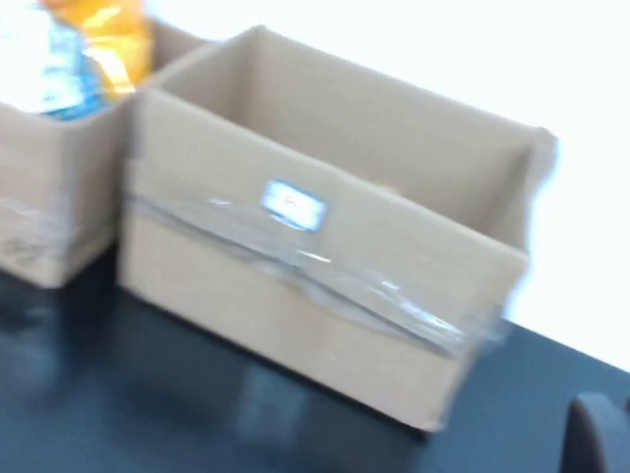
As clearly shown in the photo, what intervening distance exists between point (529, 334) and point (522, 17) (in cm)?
28.9

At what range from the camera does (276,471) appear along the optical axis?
1.664ft

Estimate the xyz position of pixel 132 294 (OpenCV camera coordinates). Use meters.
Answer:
(-0.148, 0.047, 0.604)

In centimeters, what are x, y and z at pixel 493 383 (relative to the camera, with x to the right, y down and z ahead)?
(15.2, 12.6, 63.5)

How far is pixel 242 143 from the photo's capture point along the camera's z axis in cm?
48.6

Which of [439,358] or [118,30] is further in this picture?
[118,30]

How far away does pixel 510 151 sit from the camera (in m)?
0.611

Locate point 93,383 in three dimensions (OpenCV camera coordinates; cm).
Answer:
(-15.4, 10.3, 52.4)

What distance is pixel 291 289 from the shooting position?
538 mm

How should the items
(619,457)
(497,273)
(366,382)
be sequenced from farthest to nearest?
(366,382) → (497,273) → (619,457)

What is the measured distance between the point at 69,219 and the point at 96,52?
14.0cm

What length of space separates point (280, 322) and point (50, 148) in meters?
0.203

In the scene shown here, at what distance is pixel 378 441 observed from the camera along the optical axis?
0.552 meters

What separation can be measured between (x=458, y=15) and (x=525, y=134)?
115 mm

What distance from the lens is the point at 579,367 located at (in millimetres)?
685

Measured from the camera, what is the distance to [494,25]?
0.616 meters

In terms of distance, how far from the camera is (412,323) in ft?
1.645

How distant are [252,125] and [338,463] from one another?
12.53 inches

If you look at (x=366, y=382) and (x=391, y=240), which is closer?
(x=391, y=240)

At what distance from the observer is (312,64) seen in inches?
25.07

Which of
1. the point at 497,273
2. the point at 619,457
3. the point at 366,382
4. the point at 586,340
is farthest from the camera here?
the point at 586,340

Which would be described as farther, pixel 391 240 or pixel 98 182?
pixel 98 182

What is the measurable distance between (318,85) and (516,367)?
11.96 inches
